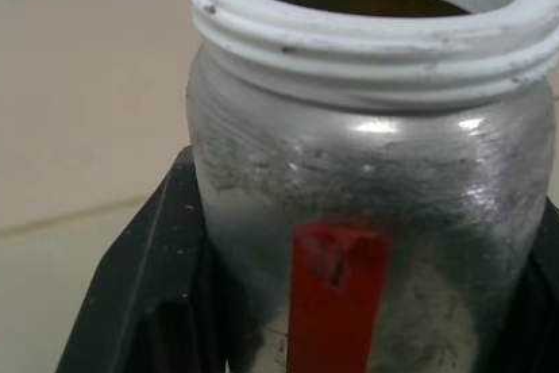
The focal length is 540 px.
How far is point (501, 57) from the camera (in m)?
0.052
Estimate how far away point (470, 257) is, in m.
0.056
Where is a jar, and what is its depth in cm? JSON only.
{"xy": [409, 126], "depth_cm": 5.2}
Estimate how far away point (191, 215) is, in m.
0.067
